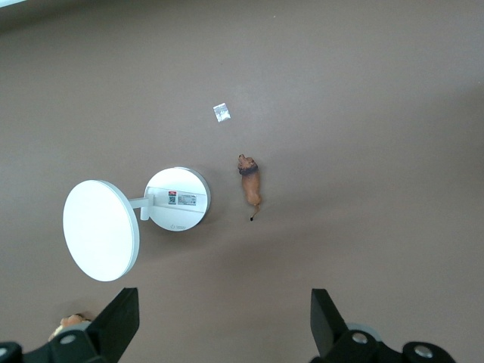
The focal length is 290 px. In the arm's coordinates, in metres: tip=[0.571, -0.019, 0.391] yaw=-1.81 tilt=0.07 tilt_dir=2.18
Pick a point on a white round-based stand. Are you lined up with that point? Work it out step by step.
White round-based stand: pixel (101, 231)
Going straight down, the gripper lands at: (248, 190)
Gap right in the image ≈ -0.158 m
Gap up in the image ≈ -0.011 m
Image right, in the arm's axes = (cos(yaw), sin(yaw)) = (cos(-1.81), sin(-1.81)) = (-0.237, -0.972)
Image up, in the arm's axes = (-sin(yaw), cos(yaw)) = (0.972, -0.237)
Move = gap right × image right + gap up × image up = -0.158 × (-0.237, -0.972) + (-0.011) × (0.972, -0.237) = (0.027, 0.156) m
Goal = tip + move = (0.571, -0.019) + (0.027, 0.156) = (0.598, 0.137) m
Length of the move = √(0.027² + 0.156²) = 0.158 m
Lined up (within 0.02 m)? 0.158 ≥ 0.02, so no
